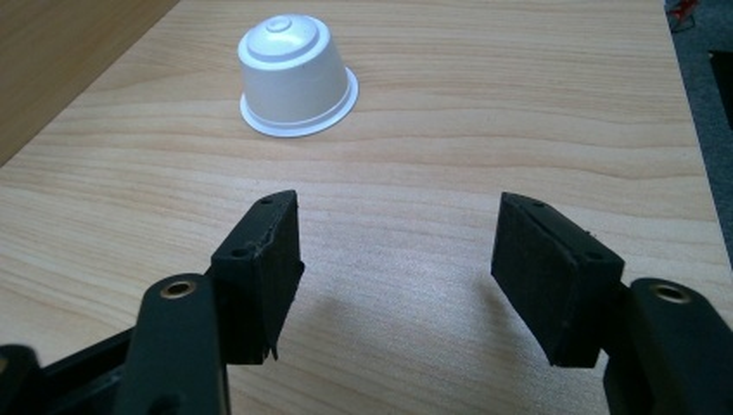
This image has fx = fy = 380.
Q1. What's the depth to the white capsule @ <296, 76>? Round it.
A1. Somewhere near 6 inches.

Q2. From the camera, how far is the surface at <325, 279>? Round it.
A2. Close to 5 inches.

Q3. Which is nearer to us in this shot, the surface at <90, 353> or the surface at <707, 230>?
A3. The surface at <90, 353>, by the look of it.

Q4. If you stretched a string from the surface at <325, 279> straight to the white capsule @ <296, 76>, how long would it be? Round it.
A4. Just about 3 inches.

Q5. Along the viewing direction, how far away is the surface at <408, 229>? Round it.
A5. I'd estimate 5 inches.

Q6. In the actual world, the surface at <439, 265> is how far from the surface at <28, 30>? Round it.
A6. Estimated: 8 inches.

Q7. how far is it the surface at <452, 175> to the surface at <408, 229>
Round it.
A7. Straight line: 1 inch.

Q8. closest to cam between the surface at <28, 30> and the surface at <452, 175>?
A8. The surface at <452, 175> is closer to the camera.

